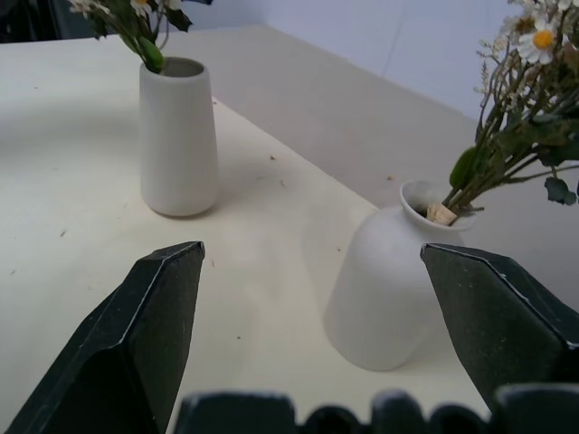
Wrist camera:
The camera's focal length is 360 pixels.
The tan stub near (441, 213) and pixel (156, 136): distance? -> I get 9.1 in.
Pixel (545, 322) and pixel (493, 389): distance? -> I get 0.8 in.
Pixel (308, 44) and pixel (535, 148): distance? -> I get 31.0 in.
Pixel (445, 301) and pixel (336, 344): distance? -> I get 8.0 in.
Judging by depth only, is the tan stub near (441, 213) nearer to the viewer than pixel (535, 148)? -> No
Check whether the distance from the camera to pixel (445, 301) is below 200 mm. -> Yes
